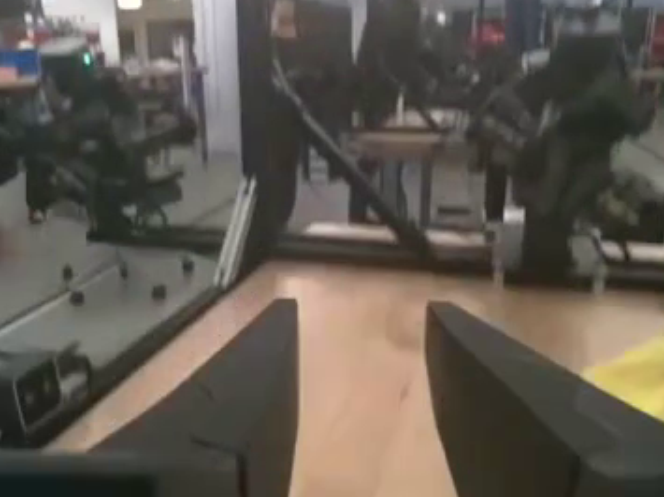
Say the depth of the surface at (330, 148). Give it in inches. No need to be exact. It's about 29 in away.
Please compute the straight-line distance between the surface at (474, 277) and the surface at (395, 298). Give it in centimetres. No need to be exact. Around 12 cm, point to point.
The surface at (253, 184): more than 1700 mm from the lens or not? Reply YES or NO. NO
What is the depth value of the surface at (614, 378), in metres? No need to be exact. Maybe 0.48 m.
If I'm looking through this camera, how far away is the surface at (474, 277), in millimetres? It's roughly 752 mm from the lens.
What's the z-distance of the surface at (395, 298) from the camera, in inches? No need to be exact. Estimated at 27 in.
